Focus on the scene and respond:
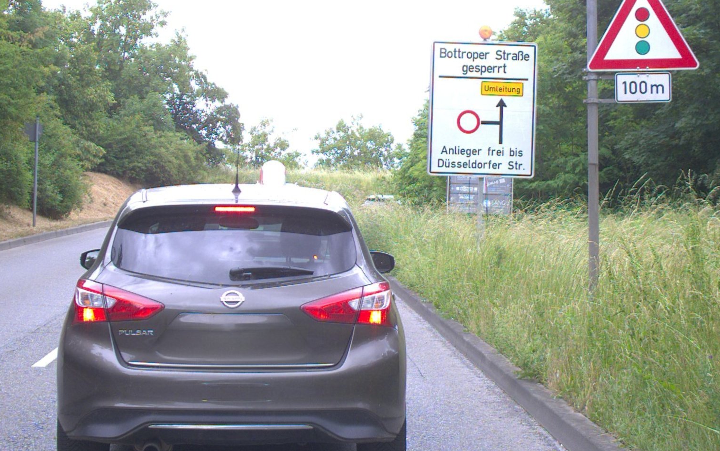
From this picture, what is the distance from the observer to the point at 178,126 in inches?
2998

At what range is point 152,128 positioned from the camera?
73.3m

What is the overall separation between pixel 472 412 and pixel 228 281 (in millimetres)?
3878

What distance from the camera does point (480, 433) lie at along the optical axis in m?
10.3

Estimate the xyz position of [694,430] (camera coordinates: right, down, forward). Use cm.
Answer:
(156, 95, 762)

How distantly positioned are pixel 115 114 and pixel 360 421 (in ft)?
217

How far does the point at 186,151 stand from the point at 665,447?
67586 millimetres

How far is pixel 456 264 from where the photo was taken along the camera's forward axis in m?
20.2

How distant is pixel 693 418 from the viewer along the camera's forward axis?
768 cm

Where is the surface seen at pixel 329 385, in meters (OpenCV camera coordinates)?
(-0.14, 0.75, 7.68)

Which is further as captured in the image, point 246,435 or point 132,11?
point 132,11

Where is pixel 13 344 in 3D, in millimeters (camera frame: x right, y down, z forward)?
(-3239, 1104, 15173)

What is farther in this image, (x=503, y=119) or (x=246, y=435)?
(x=503, y=119)

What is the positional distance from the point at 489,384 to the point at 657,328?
3.81m

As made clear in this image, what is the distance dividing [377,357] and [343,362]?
168 mm

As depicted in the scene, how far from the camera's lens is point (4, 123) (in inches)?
1402

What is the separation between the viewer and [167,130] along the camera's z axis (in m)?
74.4

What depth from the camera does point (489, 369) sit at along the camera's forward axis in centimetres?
1384

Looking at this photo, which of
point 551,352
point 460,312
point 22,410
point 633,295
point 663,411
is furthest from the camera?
point 460,312

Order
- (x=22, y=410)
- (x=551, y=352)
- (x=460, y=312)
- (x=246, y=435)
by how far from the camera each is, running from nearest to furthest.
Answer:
(x=246, y=435) → (x=22, y=410) → (x=551, y=352) → (x=460, y=312)

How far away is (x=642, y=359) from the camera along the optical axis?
922cm

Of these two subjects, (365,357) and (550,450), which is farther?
(550,450)

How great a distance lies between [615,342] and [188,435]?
3789mm
